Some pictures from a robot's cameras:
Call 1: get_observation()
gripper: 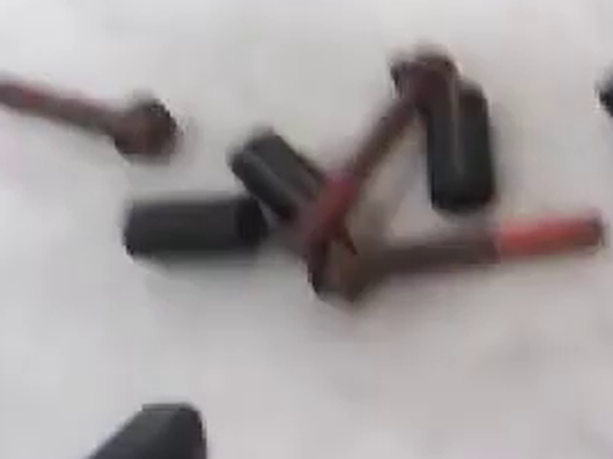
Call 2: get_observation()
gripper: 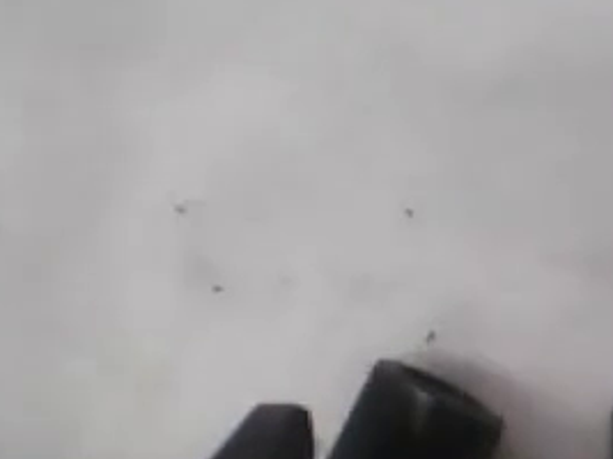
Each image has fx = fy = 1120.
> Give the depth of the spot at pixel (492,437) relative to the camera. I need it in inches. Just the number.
5.4
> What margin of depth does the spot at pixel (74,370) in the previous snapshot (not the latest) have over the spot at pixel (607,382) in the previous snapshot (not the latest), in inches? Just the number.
2.3
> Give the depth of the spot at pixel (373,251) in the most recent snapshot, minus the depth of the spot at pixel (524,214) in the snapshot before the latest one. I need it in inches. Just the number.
-5.2
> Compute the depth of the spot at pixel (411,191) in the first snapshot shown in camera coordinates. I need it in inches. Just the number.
11.9
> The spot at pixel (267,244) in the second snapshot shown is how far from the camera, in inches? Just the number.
6.2
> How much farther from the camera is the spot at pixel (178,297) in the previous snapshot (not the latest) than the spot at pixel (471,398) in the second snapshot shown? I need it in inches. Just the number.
6.6
